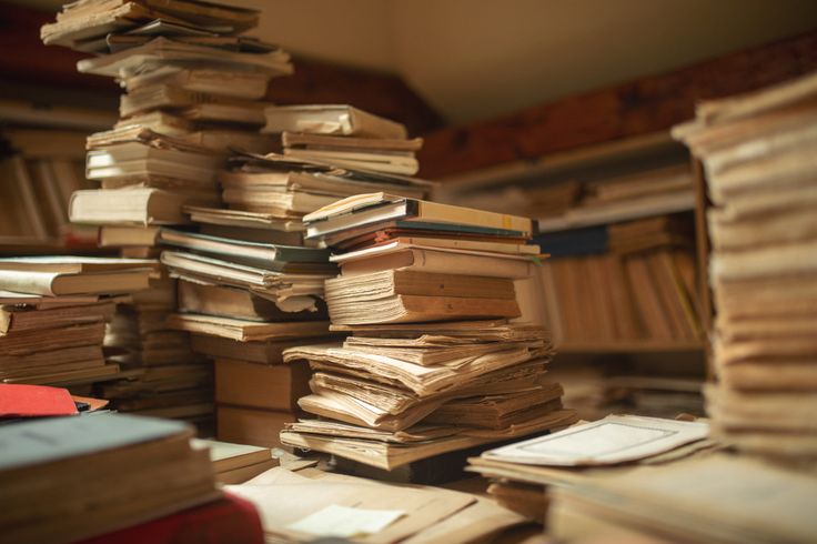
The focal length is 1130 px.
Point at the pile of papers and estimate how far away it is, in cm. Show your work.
Pixel: (423, 335)
Edges: (419, 460), (425, 202)
Apparent size = √((425 - 419)² + (460 - 202)²) = 258 px
Real size ≈ 34.4 cm
Depth = focal length × real size / apparent size = 1130 × 34.4 / 258 = 150.7 cm
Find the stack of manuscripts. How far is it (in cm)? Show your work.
Pixel: (271, 265)
Edges: (218, 435), (328, 109)
Apparent size = √((328 - 218)² + (435 - 109)²) = 344 px
Real size ≈ 51.4 cm
Depth = focal length × real size / apparent size = 1130 × 51.4 / 344 = 168.8 cm
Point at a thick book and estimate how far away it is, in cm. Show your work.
Pixel: (407, 213)
Edges: (305, 215), (532, 222)
Apparent size = √((532 - 305)² + (222 - 215)²) = 227 px
Real size ≈ 30.5 cm
Depth = focal length × real size / apparent size = 1130 × 30.5 / 227 = 151.8 cm
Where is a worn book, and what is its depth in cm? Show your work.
Pixel: (331, 121)
Edges: (266, 116), (404, 128)
Apparent size = √((404 - 266)² + (128 - 116)²) = 139 px
Real size ≈ 21.3 cm
Depth = focal length × real size / apparent size = 1130 × 21.3 / 139 = 173.2 cm
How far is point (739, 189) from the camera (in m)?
1.140
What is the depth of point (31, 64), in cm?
221.9
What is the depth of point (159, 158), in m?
1.720
